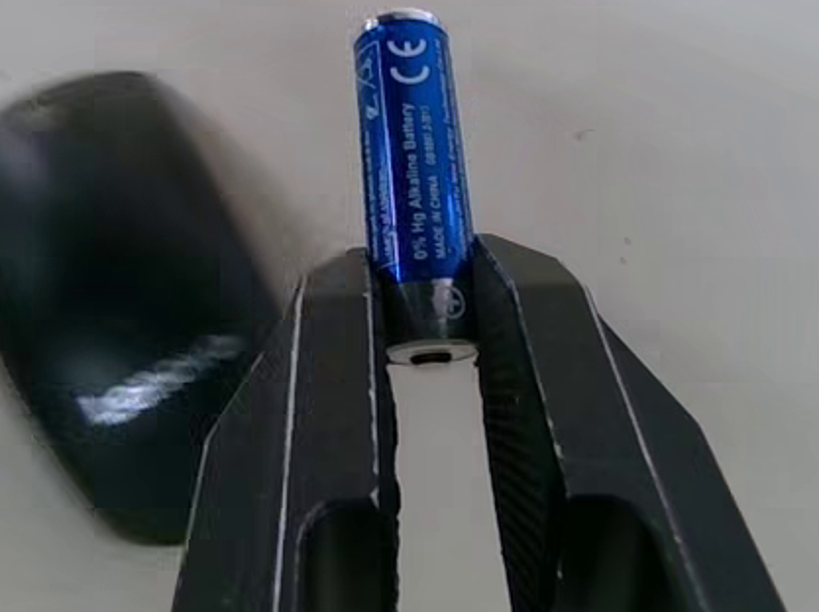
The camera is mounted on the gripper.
I'd like to know the width of the battery. In cm, please.
Answer: 1.3
